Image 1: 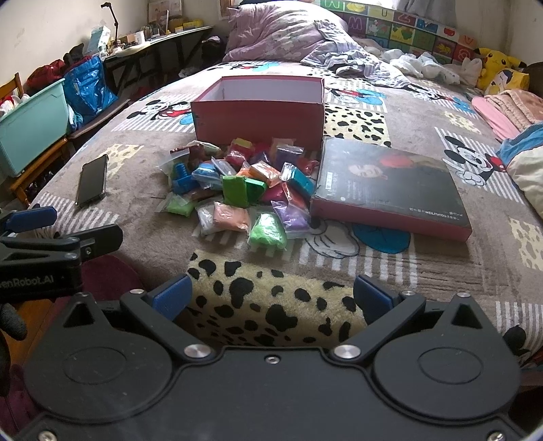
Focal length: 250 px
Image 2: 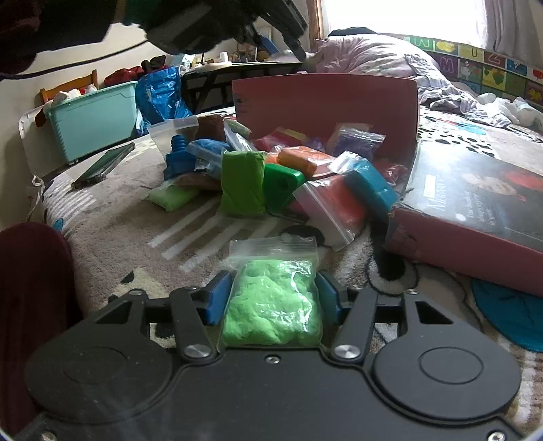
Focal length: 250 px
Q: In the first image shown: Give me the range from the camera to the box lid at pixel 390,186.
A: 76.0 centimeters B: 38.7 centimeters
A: B: 38.7 centimeters
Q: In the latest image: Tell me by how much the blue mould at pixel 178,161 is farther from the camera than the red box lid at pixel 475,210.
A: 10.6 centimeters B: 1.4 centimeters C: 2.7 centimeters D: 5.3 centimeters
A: A: 10.6 centimeters
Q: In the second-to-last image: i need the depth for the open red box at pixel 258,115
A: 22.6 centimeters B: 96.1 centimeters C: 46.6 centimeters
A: C: 46.6 centimeters
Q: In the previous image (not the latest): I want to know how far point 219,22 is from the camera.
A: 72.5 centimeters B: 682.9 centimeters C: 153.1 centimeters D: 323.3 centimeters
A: C: 153.1 centimeters
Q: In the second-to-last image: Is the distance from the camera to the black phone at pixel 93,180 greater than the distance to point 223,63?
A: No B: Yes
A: A: No
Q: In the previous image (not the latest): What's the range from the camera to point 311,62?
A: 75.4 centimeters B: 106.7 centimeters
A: B: 106.7 centimeters
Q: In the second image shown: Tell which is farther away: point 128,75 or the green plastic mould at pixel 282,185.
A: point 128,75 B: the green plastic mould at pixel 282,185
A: A: point 128,75
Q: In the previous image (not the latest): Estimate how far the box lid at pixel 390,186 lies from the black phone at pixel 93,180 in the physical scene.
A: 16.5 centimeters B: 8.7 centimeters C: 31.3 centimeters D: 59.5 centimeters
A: D: 59.5 centimeters
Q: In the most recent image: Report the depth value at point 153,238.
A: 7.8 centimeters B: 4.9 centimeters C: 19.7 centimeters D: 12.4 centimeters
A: C: 19.7 centimeters
